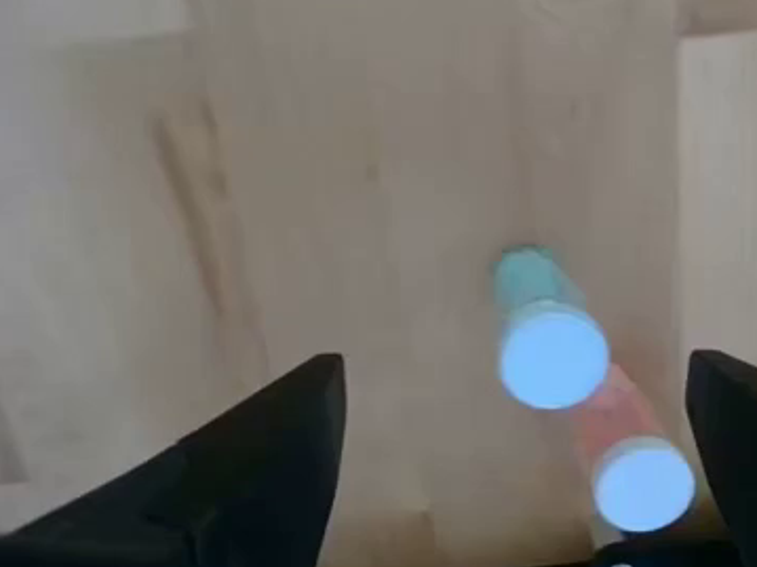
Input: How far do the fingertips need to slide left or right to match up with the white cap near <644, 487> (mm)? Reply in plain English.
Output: 35 millimetres to the right to line up with the white cap near <644, 487>.
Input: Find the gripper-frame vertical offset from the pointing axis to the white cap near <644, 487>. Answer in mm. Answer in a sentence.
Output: The TCP, moving up or down in the tool frame to center on the white cap near <644, 487>, needs to go 60 millimetres down.
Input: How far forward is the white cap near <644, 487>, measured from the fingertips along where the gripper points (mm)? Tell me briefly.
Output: 50 millimetres in the pointing direction.
